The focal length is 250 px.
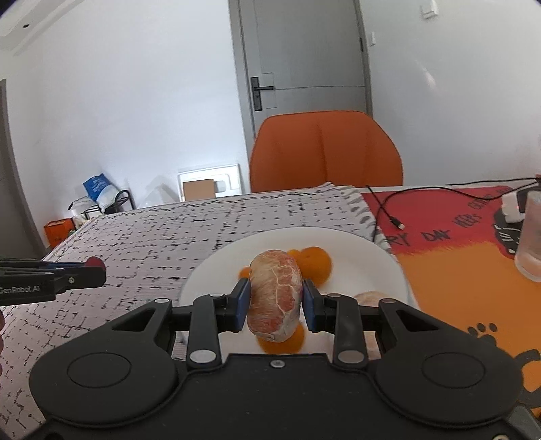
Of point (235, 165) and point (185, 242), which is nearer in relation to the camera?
point (185, 242)

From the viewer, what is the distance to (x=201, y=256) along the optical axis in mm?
340

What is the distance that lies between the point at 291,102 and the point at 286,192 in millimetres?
1254

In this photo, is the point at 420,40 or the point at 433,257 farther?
the point at 420,40

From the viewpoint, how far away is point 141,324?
7.5 centimetres

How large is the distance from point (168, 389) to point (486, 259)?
14.87 inches

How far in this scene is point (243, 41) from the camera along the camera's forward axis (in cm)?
134.2

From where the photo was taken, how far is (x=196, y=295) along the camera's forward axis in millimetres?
225

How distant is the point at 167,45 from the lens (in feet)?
4.33

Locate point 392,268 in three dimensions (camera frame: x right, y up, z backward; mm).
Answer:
(107, -42, -218)

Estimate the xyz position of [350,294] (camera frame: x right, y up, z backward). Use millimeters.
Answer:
(71, -70, -233)

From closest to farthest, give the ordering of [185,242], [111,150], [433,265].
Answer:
[433,265], [185,242], [111,150]

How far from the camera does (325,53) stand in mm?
1381

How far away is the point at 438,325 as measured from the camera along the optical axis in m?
0.07

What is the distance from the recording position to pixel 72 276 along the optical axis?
0.15m

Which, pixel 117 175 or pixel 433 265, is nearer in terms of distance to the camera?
pixel 433 265

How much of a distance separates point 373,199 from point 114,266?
45.4cm

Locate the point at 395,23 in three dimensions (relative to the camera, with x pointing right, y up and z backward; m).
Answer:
(0.601, 1.016, -0.874)

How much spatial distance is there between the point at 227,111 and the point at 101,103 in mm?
1077

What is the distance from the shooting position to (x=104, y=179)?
170.3 cm

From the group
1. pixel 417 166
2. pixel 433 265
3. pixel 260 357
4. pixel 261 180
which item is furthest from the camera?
pixel 417 166

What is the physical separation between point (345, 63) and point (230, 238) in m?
1.60
